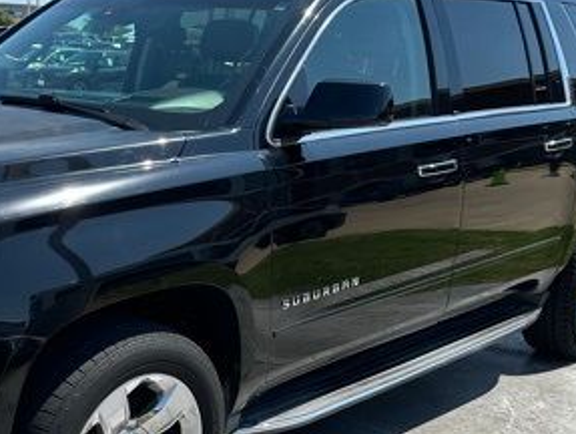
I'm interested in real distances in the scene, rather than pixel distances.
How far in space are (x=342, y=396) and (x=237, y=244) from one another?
91 centimetres

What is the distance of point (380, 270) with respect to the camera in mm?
3896

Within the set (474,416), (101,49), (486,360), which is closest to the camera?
(101,49)

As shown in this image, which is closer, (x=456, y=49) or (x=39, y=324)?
(x=39, y=324)

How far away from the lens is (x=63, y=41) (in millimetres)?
4102

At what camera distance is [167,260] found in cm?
290

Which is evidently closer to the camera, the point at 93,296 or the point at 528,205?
the point at 93,296

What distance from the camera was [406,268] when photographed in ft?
13.3

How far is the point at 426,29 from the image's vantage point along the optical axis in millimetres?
4230

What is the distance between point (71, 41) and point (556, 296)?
9.85 feet

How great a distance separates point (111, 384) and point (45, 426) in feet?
0.80

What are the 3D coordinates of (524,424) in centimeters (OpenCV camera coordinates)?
(111, 99, 480)

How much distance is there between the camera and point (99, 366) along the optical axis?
270 centimetres

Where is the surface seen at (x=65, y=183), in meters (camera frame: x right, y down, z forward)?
(-0.62, -0.09, 2.70)

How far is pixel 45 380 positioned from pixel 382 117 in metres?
1.80

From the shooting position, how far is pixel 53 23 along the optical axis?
429 centimetres

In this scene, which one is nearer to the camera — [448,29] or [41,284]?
[41,284]

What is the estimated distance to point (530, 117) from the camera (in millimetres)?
4819

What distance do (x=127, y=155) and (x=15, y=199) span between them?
0.48 meters

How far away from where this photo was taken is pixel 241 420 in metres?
3.44

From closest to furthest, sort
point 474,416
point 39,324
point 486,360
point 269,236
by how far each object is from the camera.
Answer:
point 39,324, point 269,236, point 474,416, point 486,360

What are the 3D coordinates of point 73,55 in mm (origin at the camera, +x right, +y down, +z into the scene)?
(-868, -655, 3976)

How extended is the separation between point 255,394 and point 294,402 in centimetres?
20
